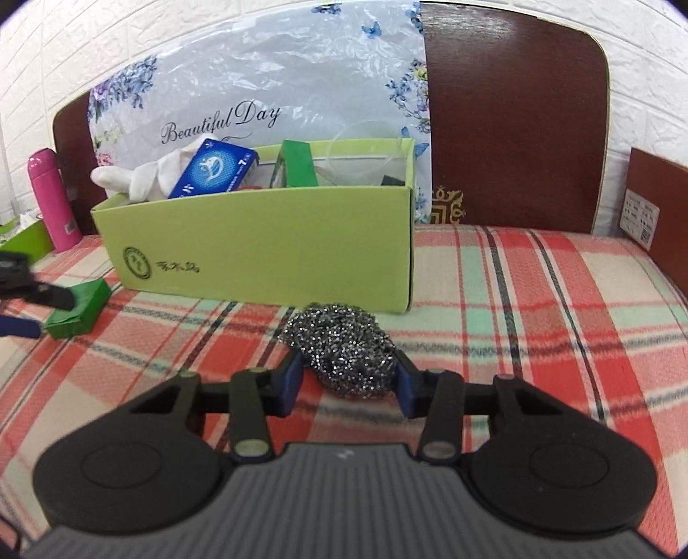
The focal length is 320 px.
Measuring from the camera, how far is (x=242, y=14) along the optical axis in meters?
0.27

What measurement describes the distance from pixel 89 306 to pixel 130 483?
266mm

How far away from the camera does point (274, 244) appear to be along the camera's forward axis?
198 mm

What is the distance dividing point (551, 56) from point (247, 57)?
0.32m

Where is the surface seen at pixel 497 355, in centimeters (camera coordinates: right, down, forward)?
(9.4, 4.7, 17.6)

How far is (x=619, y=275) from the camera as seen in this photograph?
0.21 m

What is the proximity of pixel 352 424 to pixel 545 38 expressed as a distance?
380mm

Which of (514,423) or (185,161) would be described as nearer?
(514,423)

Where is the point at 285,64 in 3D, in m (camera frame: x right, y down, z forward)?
(-0.061, -0.223, 0.275)

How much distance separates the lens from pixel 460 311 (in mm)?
212

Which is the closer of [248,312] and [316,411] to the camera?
[316,411]

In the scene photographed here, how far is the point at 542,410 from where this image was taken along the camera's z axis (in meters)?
0.07

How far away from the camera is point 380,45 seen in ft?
0.82

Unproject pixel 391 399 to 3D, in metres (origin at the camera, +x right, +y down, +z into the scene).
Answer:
(0.025, 0.064, 0.161)

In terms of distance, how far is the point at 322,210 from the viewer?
0.583 ft

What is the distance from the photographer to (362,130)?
0.30 m

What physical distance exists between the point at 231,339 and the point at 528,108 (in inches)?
13.48

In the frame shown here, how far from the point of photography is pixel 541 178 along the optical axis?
0.29m

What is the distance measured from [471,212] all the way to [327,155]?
166 millimetres

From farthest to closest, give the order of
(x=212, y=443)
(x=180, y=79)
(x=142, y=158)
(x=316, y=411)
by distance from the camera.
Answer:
(x=142, y=158), (x=180, y=79), (x=316, y=411), (x=212, y=443)

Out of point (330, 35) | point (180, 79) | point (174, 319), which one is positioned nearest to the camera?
point (174, 319)

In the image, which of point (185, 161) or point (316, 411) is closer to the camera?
point (316, 411)
